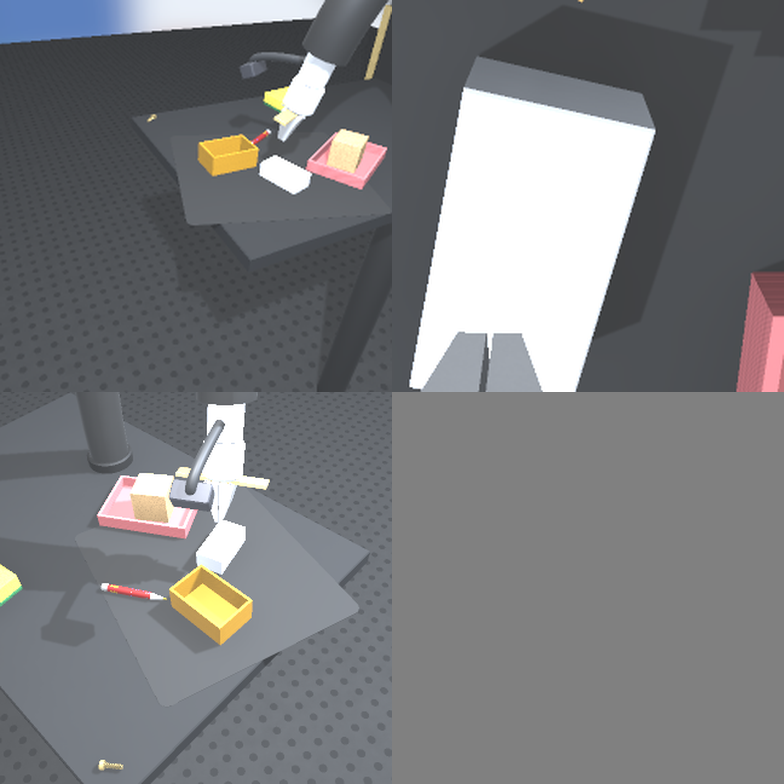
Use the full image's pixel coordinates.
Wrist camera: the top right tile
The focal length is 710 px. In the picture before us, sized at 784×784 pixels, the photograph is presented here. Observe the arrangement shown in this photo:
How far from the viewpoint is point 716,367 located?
228 mm

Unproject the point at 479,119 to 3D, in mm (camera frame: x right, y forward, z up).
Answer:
(-24, 159, 17)

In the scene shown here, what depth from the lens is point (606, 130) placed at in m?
0.161

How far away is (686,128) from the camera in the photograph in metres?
0.194

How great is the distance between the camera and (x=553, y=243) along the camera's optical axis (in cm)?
17.3

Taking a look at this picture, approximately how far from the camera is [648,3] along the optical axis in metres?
0.179

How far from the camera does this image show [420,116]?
7.44 inches

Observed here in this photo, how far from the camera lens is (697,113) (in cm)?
19.2

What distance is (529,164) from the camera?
164 millimetres

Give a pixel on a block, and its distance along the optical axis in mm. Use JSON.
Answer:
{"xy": [533, 218], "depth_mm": 170}
